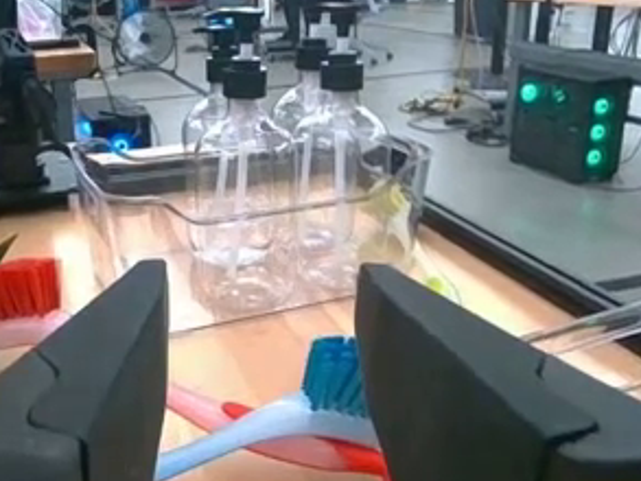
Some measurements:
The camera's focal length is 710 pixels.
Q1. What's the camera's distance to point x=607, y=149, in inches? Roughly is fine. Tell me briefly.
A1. Along the camera's viewing axis, point x=607, y=149 is 142 inches out.

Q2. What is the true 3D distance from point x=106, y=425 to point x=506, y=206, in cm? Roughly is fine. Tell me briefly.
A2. The direct distance between point x=106, y=425 and point x=506, y=206 works out to 335 centimeters.

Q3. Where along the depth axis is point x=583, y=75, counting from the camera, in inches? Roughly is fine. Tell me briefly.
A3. Point x=583, y=75 sits 141 inches from the camera.

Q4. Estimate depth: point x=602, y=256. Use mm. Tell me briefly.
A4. The range from the camera to point x=602, y=256 is 2805 millimeters.

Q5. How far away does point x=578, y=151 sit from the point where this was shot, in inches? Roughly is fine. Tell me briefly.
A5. Point x=578, y=151 appears at a camera distance of 142 inches.

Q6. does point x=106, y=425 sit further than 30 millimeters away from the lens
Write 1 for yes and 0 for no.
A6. 1

